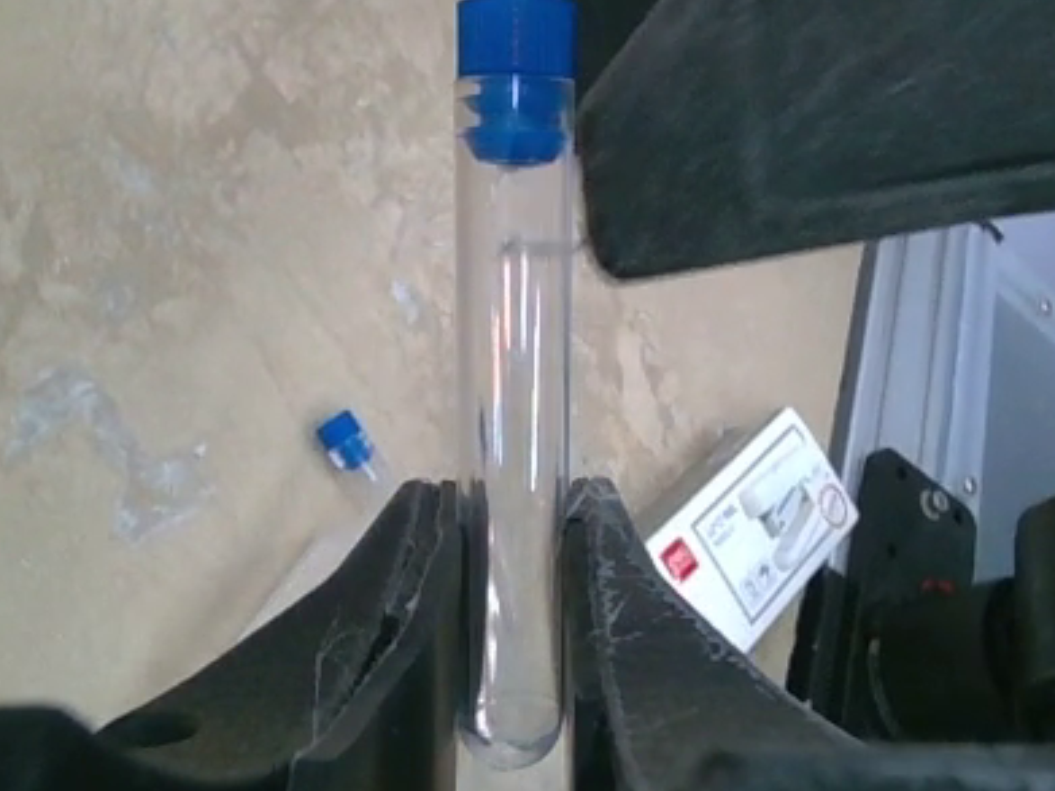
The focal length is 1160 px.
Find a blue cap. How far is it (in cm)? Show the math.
Position in the image: (516, 28)
Edge pixels: (457, 35), (576, 35)
Apparent size = 576 - 457 = 119 px
True size ≈ 1.2 cm
Depth = focal length · true size / apparent size = 1160 · 1.2 / 119 = 11.7 cm
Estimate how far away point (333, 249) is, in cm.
39.5
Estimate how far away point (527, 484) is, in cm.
12.2
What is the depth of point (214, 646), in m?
0.322
